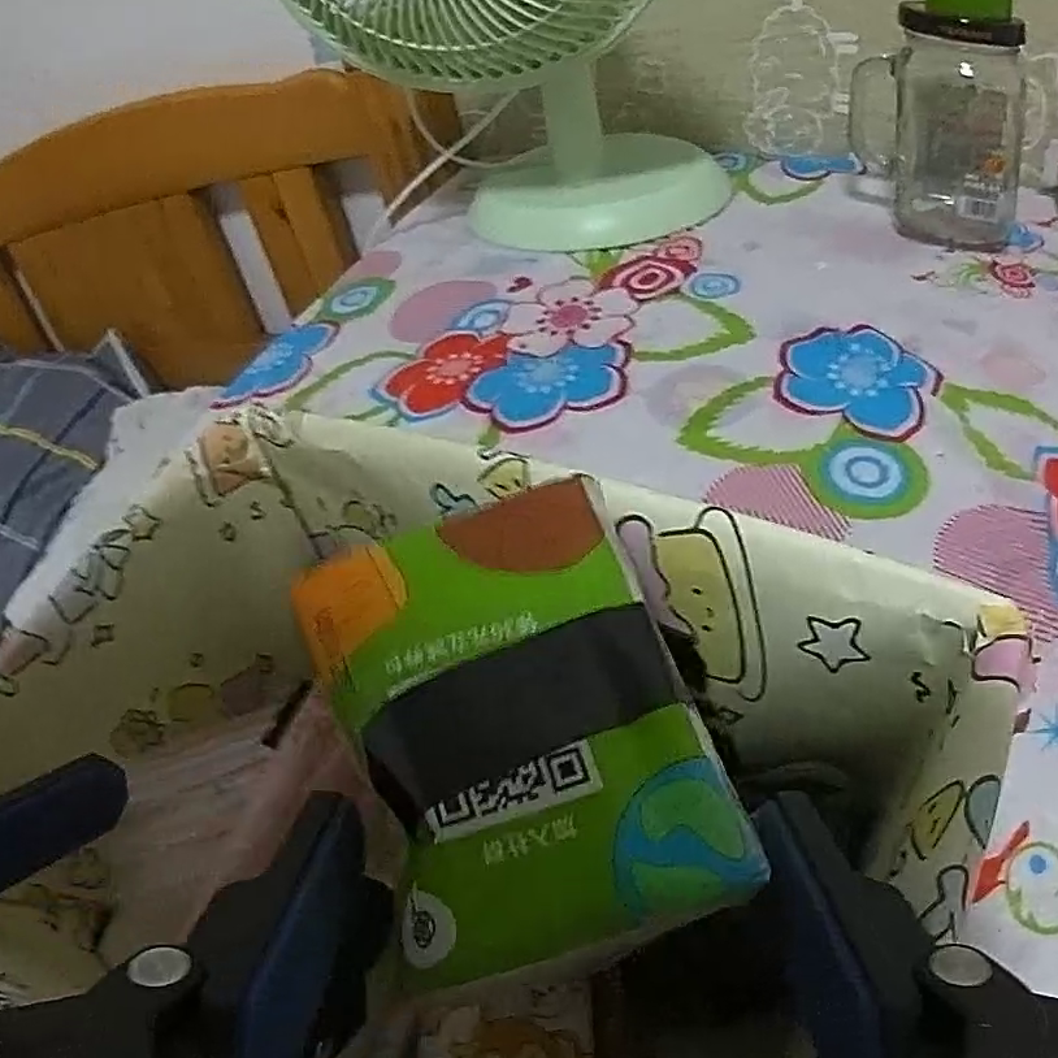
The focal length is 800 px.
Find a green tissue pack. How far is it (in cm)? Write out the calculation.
Pixel: (537, 731)
Edges: (379, 789), (685, 687)
Size in pixels = √((685 − 379)² + (789 − 687)²) = 323 px
Physical size ≈ 4.7 cm
Distance = focal length × physical size / size in pixels = 800 × 4.7 / 323 = 11.6 cm
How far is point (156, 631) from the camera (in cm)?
19.0
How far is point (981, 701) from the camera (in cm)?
11.6
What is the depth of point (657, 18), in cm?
46.2
